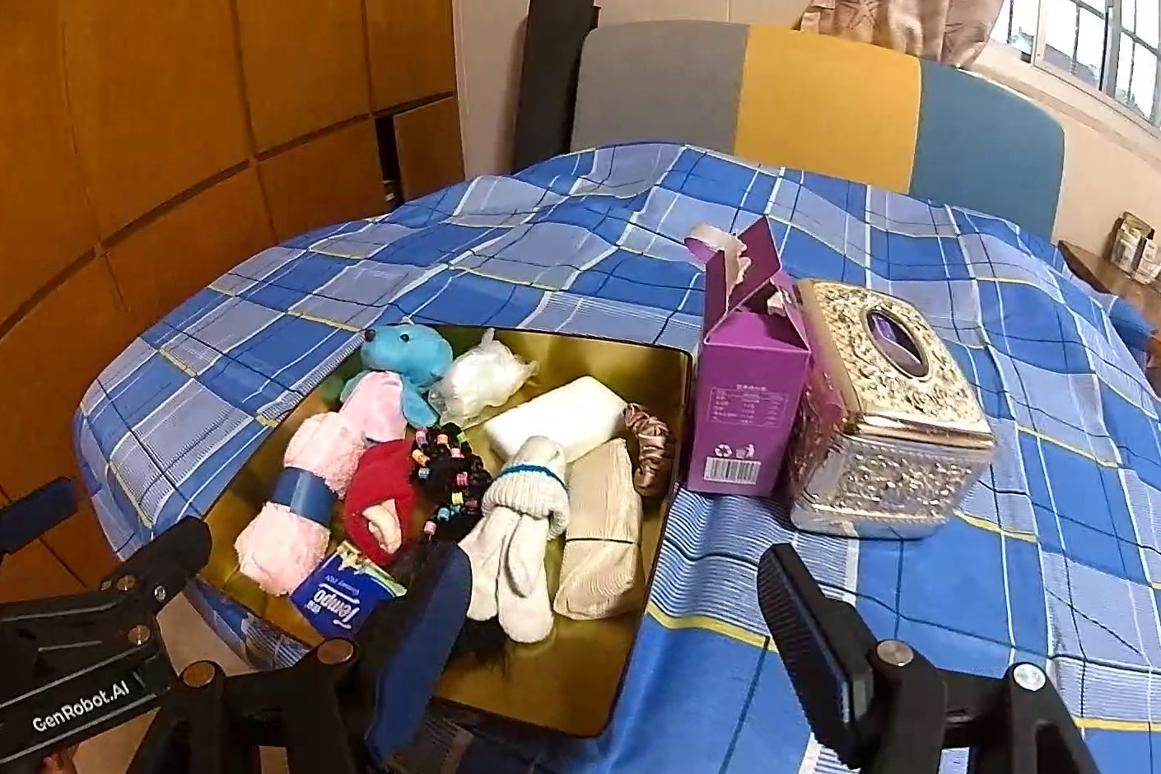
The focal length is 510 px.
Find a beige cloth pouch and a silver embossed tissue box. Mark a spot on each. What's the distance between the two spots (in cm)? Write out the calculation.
Beige cloth pouch: at (604, 538), depth ≈ 27.3 cm
Silver embossed tissue box: at (888, 431), depth ≈ 24.1 cm
Offset in the image plane ≈ 16.2 cm
Depth offset = 27.3 - 24.1 = 3.2 cm
Straight-line distance = √(offset in the image plane² + depth offset²) = √(16.2² + 3.2²) = 16.5 cm
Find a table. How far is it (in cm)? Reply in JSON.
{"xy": [1037, 538], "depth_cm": 29.0}
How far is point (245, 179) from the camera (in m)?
0.738
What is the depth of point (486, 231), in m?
0.705
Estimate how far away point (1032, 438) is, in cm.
37.8
